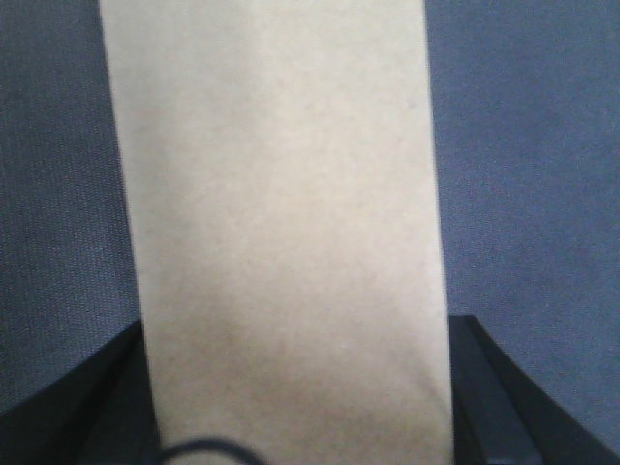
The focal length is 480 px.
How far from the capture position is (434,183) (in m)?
0.09

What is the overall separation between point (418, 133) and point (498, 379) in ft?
0.14

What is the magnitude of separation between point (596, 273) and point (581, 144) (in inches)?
3.83

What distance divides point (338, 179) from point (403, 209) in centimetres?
1.3

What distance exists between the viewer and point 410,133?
3.31 inches

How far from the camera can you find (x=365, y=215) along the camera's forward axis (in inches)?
3.22

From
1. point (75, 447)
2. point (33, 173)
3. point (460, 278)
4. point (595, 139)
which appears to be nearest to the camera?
point (75, 447)

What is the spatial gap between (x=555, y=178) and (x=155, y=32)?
1.141 ft

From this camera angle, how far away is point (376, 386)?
8.1cm

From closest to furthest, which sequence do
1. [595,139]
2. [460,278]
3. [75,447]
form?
[75,447], [460,278], [595,139]

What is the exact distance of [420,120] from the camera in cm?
8.4

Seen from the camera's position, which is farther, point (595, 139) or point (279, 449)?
point (595, 139)

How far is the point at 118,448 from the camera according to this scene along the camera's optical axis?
7.2 centimetres

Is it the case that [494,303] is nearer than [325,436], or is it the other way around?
[325,436]

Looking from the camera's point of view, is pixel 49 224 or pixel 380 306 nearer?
pixel 380 306

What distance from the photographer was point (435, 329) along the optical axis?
8.2cm

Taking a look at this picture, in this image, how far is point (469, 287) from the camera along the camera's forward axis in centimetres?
32.9

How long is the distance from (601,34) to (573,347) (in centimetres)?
24.5

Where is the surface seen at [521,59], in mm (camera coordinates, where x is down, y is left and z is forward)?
(-114, -165, 359)

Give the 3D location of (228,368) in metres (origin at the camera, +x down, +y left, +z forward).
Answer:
(0.026, 0.012, 0.081)

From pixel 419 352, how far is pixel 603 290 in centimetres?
34.4

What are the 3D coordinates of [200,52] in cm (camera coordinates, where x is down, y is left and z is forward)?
(-2.7, 1.7, 8.2)

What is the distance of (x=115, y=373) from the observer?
3.15 inches
